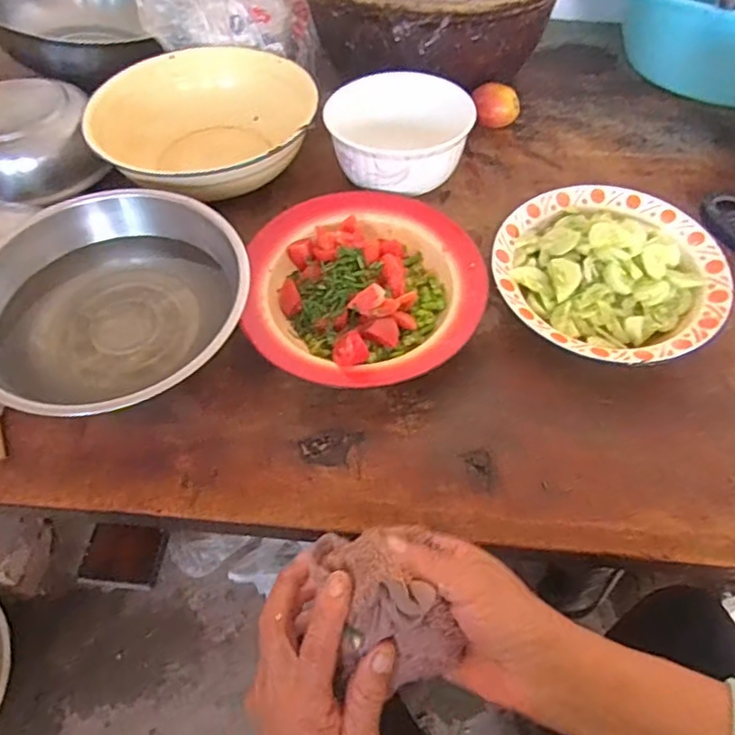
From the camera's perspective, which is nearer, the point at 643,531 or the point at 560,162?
the point at 643,531

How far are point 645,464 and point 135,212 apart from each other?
1.586ft

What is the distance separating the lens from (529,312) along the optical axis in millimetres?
553

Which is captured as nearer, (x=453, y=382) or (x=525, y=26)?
(x=453, y=382)

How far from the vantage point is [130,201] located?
0.533 meters

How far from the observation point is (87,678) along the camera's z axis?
0.960 meters

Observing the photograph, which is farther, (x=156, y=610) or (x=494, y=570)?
(x=156, y=610)

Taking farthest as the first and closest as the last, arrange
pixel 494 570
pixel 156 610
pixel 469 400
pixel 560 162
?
pixel 156 610
pixel 560 162
pixel 469 400
pixel 494 570

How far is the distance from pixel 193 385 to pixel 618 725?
1.316 feet

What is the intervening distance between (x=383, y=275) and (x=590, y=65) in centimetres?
58.0

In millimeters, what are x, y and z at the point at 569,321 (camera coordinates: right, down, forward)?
(185, -42, 562)

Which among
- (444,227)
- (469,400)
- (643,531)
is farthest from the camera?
(444,227)

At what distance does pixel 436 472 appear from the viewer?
495 millimetres

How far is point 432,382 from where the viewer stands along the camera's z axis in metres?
0.548

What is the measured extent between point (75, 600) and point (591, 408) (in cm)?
92.0

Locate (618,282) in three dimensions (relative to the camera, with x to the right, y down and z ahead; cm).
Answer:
(23.3, -7.9, 56.7)

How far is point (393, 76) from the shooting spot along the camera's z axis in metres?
0.652

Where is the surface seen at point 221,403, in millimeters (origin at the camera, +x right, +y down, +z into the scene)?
(-129, 31, 536)

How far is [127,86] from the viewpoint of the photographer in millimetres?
696

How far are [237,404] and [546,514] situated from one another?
27.3 centimetres

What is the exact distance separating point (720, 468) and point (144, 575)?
85.2 centimetres

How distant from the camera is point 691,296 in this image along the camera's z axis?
573 millimetres

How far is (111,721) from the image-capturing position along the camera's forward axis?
0.931m
